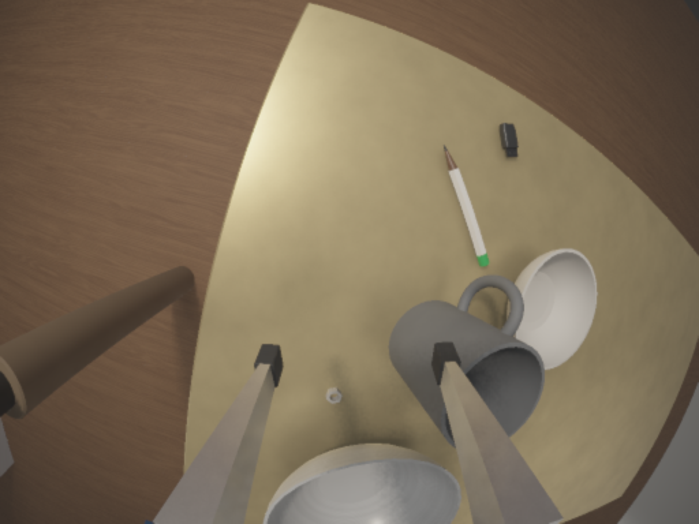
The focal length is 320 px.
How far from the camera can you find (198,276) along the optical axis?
3.096 feet

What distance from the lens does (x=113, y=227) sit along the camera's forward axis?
87.0cm

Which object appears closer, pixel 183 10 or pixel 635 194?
pixel 635 194

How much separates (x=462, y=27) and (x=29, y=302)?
81.76 inches

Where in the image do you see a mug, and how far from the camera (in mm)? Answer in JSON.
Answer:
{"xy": [493, 377], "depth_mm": 237}

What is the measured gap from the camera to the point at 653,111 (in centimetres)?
124.6

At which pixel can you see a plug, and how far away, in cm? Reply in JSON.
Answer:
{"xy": [508, 139], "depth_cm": 26.6}

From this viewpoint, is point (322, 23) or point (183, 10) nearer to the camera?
point (322, 23)

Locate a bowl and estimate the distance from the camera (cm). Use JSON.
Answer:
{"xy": [367, 489], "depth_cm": 29.5}

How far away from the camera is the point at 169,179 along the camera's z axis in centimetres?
88.9

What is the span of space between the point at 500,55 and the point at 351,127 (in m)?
1.24

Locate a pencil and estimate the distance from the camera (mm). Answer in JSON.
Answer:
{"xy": [467, 210], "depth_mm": 267}

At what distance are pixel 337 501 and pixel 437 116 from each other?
41.7 centimetres

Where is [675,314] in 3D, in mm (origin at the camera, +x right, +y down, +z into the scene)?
(646, 104, 389)

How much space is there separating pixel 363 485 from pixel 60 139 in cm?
138.9

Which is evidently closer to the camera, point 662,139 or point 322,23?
point 322,23

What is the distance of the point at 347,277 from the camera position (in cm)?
26.6

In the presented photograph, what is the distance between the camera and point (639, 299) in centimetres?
35.0

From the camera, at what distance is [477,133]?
0.27 metres

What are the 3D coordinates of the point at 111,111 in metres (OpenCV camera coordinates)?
(-0.837, -0.530, 0.812)

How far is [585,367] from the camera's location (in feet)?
1.11

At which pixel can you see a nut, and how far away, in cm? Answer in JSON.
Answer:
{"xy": [333, 399], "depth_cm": 27.4}
